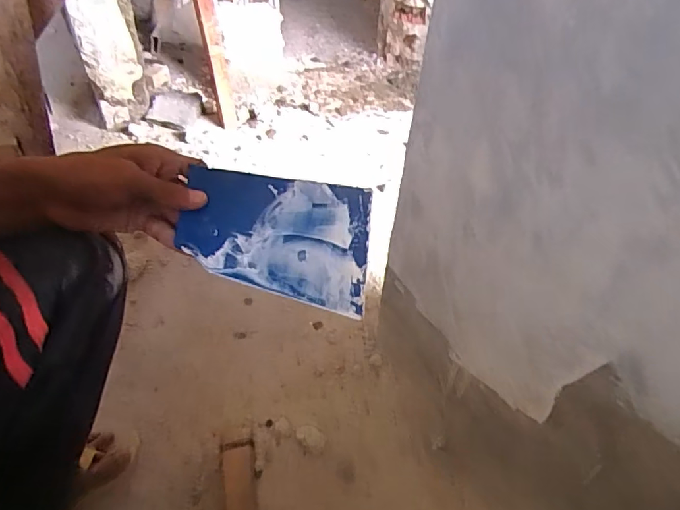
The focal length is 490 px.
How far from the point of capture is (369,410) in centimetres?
69.0

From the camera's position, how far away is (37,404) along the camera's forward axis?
558mm

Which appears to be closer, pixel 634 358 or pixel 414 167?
pixel 634 358

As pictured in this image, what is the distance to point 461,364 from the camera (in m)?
0.564

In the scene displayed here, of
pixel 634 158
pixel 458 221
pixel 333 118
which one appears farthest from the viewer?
pixel 333 118

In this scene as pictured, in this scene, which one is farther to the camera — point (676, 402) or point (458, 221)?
point (458, 221)

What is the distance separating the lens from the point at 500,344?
0.489m

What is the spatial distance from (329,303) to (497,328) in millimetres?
206

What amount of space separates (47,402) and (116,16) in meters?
0.815

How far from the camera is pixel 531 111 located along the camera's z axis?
372mm

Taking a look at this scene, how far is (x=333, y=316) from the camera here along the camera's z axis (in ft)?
2.615

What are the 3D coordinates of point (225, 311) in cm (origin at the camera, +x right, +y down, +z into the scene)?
(-18.6, 9.1, 79.5)

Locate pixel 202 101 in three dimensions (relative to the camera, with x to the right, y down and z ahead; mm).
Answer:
(-357, -399, 1276)

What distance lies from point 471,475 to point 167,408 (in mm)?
413

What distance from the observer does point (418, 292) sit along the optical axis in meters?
0.593

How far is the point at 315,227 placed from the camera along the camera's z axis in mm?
383

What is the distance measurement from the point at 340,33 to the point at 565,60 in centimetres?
152.5

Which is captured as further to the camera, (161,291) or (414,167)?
(161,291)

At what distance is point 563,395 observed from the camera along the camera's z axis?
440 mm

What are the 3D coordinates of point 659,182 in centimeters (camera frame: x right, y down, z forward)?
(19.8, -4.5, 30.4)

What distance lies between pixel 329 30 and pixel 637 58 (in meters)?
1.572

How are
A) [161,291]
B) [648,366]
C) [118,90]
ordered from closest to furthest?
[648,366], [161,291], [118,90]

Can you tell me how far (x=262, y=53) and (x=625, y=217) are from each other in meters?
1.145
